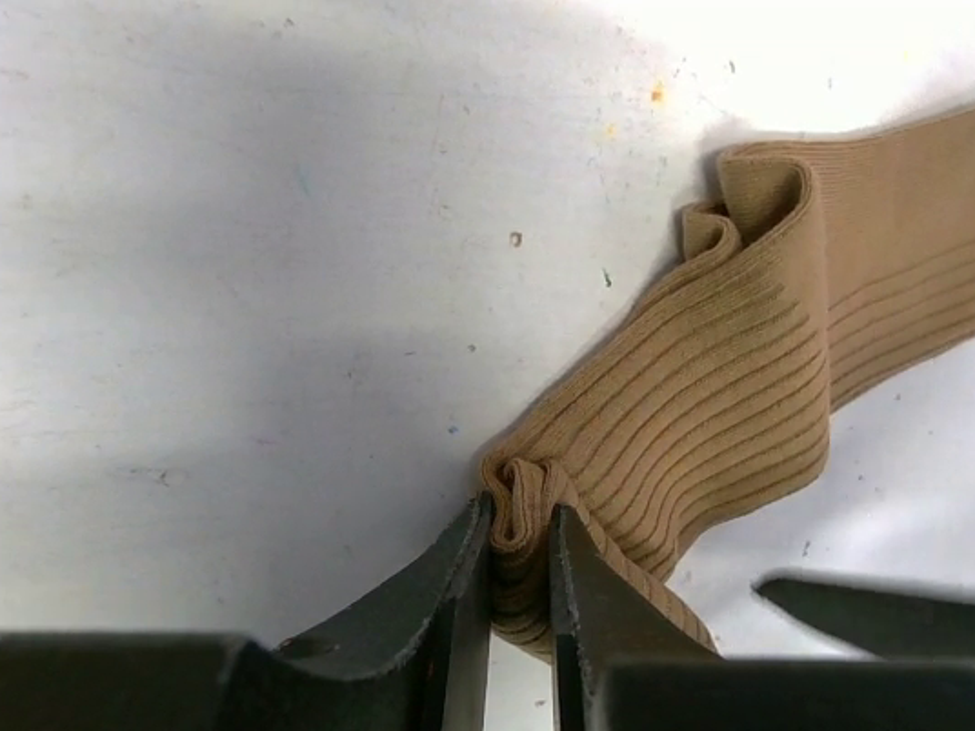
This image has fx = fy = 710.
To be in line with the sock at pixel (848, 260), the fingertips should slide 88 millimetres right.
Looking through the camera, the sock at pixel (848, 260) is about 198 millimetres away.
